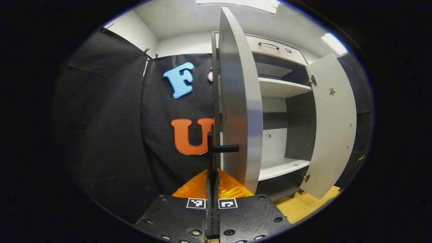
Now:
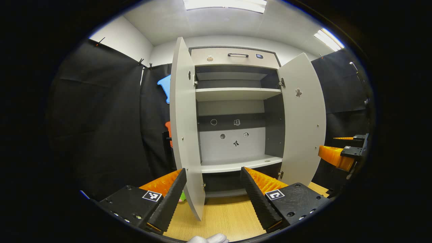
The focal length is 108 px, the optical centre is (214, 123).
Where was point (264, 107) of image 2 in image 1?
[286, 106]
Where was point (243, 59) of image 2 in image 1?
[275, 51]
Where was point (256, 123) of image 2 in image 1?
[278, 123]
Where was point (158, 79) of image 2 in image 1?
[164, 70]
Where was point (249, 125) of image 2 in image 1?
[271, 125]
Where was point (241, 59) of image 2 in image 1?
[272, 50]
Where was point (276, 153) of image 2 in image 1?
[300, 155]
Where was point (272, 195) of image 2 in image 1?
on the gripper
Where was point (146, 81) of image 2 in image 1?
[150, 73]
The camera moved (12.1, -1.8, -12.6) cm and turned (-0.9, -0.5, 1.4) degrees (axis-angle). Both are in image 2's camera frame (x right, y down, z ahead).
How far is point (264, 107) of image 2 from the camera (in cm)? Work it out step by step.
Same point in image 1: (286, 106)
Lens distortion: too large to triangulate
Estimated depth ≈ 71.4 cm
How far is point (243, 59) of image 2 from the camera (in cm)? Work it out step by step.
Same point in image 1: (275, 51)
Lens distortion: too large to triangulate
Estimated depth ≈ 43.8 cm
